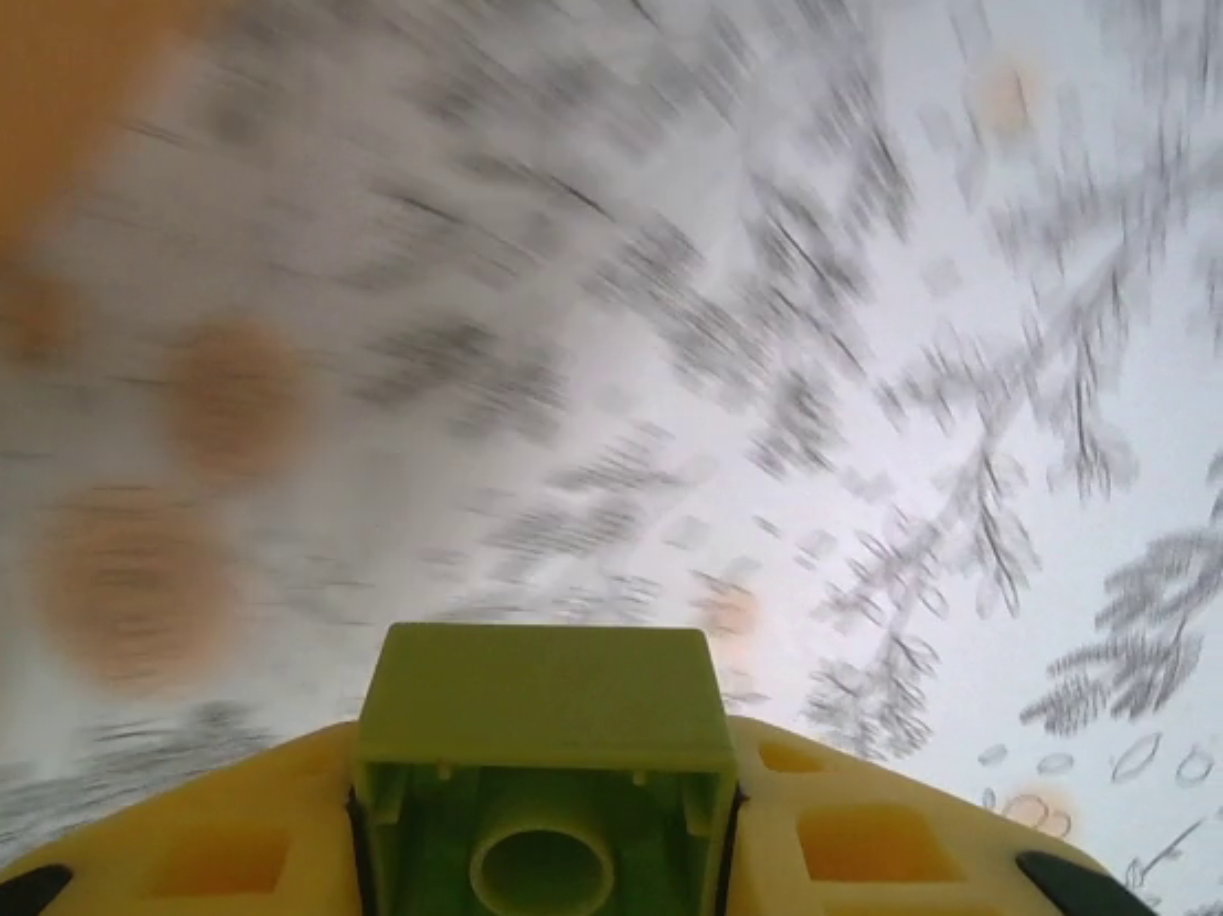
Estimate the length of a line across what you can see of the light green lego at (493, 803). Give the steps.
Physical size ≈ 3.1 cm
Edge pixels: (358, 803), (734, 803)
Apparent size = 734 − 358 = 376 px
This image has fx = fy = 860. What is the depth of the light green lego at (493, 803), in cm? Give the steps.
Depth = focal length × physical size / apparent size = 860 × 3.1 / 376 = 7.1 cm
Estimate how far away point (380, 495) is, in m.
0.155
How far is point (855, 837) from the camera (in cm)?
7.0
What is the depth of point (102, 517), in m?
0.157
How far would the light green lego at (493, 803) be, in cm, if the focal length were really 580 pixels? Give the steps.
Depth = focal length × physical size / apparent size = 580 × 3.1 / 376 = 4.8 cm
